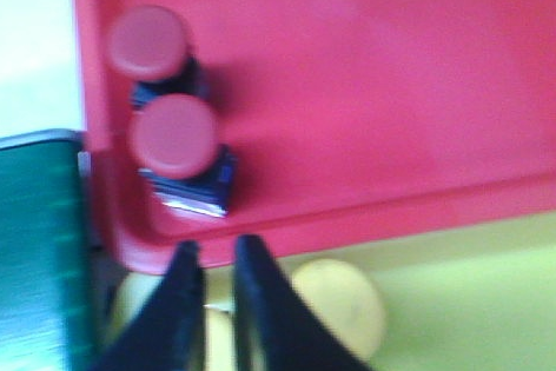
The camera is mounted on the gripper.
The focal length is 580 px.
Left or right: which way does the red button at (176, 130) travel to reach the red tray at (392, 21) in this shot?

right

Does the red button measure more than 7 centimeters in width? (Y/N)

N

In the image, is the red button up or down from the red tray at (392, 21)?

down

